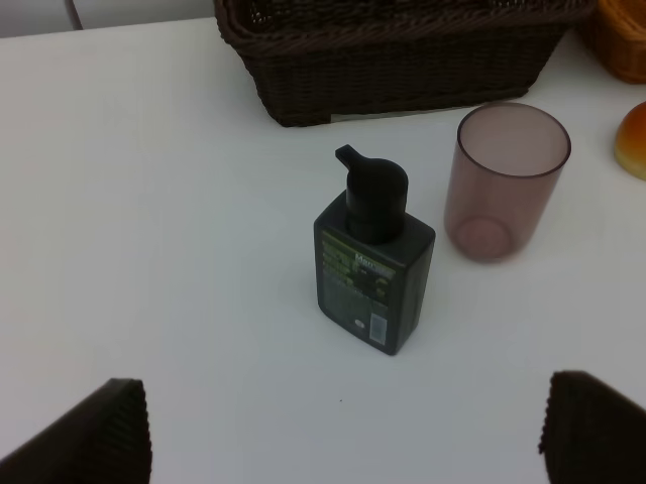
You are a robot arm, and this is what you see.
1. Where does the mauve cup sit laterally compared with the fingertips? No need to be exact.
Right 5 in
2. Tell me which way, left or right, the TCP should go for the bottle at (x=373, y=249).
Right
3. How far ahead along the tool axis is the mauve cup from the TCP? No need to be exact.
Approx. 12 in
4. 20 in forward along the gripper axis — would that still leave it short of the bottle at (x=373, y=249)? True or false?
False
